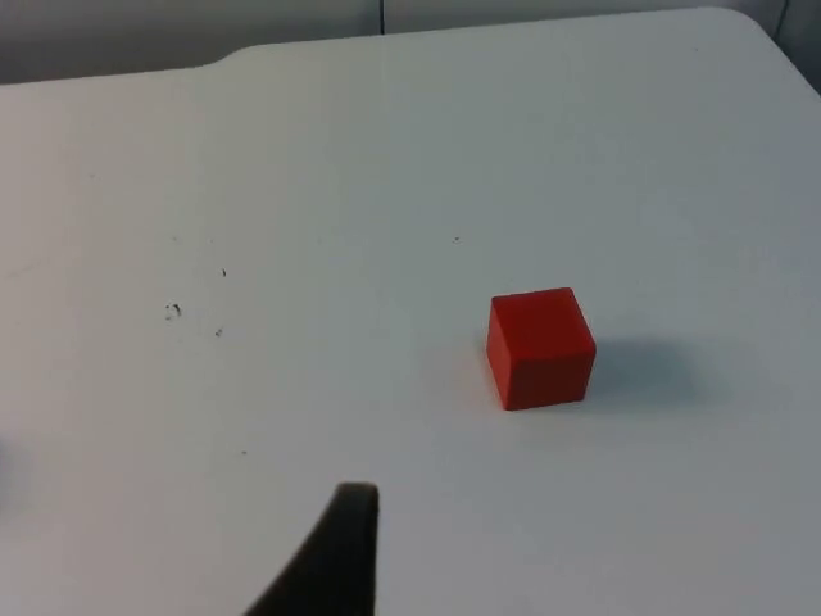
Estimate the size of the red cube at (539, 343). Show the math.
Physical size ≈ 6.7 cm
Opposite edges: (533, 293), (548, 405)
Apparent size = sqrt((548 - 533)^2 + (405 - 293)^2) = 113 px
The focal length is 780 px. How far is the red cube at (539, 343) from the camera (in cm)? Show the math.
Distance from the camera = focal length * physical size / apparent size = 780 * 6.7 / 113 = 46.2 cm
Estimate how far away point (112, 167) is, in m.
0.621
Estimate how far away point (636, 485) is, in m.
0.434
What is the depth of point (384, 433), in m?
0.458
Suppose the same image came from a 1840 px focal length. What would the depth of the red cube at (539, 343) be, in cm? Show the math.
Distance from the camera = focal length * physical size / apparent size = 1840 * 6.7 / 113 = 109.1 cm
